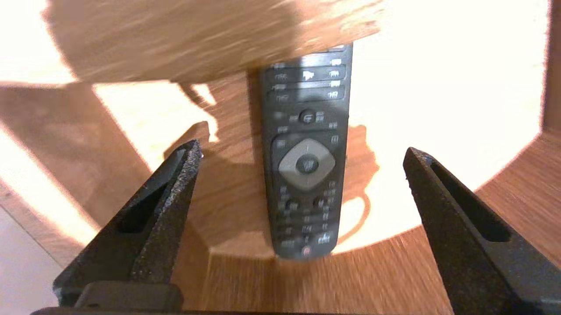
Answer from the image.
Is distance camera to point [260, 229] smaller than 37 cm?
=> yep
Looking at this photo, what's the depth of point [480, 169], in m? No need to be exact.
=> Roughly 0.19 m from the viewpoint.
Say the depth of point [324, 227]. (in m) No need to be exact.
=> The depth is 0.17 m.
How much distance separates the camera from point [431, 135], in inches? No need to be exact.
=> About 7 in from the camera.
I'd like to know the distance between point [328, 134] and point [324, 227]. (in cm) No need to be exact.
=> The distance is about 6 cm.
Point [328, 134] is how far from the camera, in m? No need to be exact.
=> Its depth is about 0.14 m.
